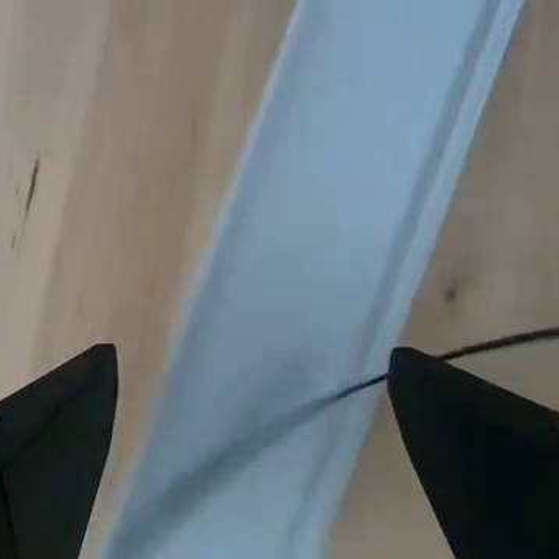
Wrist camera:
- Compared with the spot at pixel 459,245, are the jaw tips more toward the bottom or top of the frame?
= bottom
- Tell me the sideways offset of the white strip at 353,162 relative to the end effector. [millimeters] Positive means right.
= 28
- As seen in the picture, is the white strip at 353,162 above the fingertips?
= yes
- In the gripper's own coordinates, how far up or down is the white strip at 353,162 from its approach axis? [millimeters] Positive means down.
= -39
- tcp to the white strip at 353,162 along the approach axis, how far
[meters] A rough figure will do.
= 0.05
